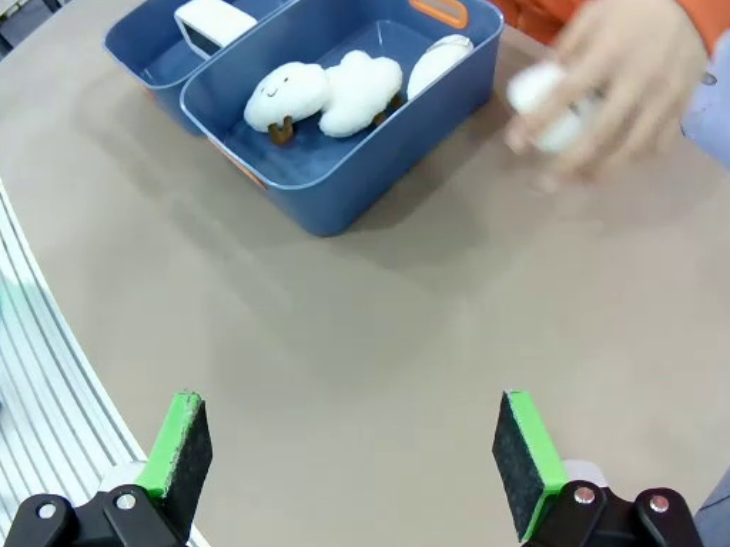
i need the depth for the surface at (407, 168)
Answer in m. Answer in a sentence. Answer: The surface at (407, 168) is at a depth of 0.479 m.
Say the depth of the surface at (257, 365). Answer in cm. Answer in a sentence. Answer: The depth of the surface at (257, 365) is 43.6 cm.
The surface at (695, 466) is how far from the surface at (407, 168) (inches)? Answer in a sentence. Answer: The actual distance between the surface at (407, 168) and the surface at (695, 466) is close to 14.5 in.
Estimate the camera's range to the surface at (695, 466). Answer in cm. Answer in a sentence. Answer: Seen from the camera, the surface at (695, 466) lies at a depth of 34.0 cm.
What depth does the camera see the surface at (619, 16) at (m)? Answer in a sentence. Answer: The range from the camera to the surface at (619, 16) is 0.272 m.
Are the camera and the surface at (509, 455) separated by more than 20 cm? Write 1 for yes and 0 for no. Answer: 0
